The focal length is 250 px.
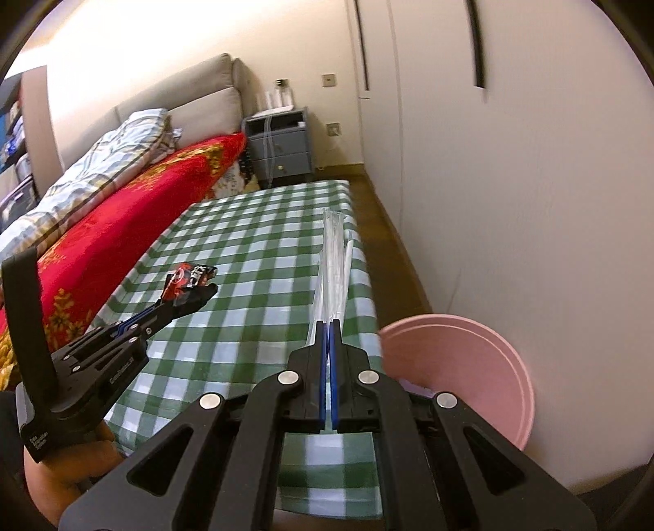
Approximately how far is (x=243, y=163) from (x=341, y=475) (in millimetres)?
1289

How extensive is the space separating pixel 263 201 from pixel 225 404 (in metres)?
0.625

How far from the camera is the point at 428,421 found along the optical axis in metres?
0.062

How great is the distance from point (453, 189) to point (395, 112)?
437mm

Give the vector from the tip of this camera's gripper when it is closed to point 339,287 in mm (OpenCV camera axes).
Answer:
(5, -26, 9)

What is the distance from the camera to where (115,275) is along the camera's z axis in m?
0.383

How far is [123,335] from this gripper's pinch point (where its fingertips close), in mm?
149

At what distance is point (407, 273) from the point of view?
82.3cm

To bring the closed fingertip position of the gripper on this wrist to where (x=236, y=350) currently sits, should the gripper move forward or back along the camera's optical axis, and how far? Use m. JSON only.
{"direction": "forward", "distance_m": 0.151}

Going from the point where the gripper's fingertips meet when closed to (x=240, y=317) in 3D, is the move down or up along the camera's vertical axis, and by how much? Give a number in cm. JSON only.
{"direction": "down", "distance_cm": 3.0}

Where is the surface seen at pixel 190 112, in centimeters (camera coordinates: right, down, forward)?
(-77.6, -88.4, 106.1)

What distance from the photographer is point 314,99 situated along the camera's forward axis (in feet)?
4.367

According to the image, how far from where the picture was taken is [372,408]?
68 mm

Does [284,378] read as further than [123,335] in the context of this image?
No

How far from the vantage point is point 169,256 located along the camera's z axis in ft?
1.576

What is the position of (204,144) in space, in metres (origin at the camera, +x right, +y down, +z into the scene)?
(-0.607, -0.614, 1.030)

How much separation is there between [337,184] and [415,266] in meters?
0.349

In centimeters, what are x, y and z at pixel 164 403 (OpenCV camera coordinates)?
(-19.3, 16.2, 22.0)

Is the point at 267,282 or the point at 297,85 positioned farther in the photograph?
the point at 297,85

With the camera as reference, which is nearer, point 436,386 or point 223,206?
point 436,386

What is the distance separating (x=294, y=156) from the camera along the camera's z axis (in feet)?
4.065

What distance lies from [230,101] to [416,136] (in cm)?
109.9

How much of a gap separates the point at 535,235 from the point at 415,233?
495 millimetres

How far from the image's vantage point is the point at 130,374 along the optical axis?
0.107 meters

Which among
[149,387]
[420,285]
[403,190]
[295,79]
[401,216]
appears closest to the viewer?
[149,387]

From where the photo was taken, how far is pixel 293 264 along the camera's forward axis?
0.403m

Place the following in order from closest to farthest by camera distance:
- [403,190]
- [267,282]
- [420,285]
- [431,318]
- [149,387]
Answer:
[149,387] → [431,318] → [267,282] → [420,285] → [403,190]
